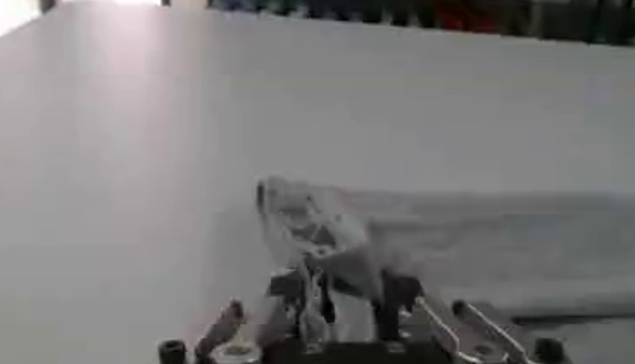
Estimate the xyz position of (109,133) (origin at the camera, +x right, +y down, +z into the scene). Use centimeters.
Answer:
(-12.6, -2.9, 34.1)

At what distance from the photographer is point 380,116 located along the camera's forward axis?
0.396 meters

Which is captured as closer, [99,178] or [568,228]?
[568,228]

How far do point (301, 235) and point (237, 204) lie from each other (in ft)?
0.197

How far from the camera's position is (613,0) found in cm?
119.3

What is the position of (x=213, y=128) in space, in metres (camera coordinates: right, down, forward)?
(-0.066, -0.034, 0.359)

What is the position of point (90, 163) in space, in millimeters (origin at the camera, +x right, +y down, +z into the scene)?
(-124, -11, 309)

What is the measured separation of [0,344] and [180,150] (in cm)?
15.3

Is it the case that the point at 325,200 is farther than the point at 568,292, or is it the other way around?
the point at 325,200

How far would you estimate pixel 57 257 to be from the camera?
9.46 inches

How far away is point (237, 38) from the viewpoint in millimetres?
522

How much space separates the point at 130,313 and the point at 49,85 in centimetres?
24.7

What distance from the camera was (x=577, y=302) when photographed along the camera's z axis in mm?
220

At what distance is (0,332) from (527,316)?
19.2 centimetres

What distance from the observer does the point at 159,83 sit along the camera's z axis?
414mm

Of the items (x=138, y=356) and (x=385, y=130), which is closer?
(x=138, y=356)

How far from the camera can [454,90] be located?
450 millimetres

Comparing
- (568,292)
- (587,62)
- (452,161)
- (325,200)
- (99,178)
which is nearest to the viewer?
(568,292)

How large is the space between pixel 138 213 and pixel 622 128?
1.111 ft

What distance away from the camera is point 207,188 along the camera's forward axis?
0.296 m

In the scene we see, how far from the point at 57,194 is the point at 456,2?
4.453 feet

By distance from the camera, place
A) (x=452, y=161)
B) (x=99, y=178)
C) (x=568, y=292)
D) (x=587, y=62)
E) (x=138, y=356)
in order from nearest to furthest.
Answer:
(x=138, y=356), (x=568, y=292), (x=99, y=178), (x=452, y=161), (x=587, y=62)

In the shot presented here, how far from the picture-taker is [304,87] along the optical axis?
1.410ft
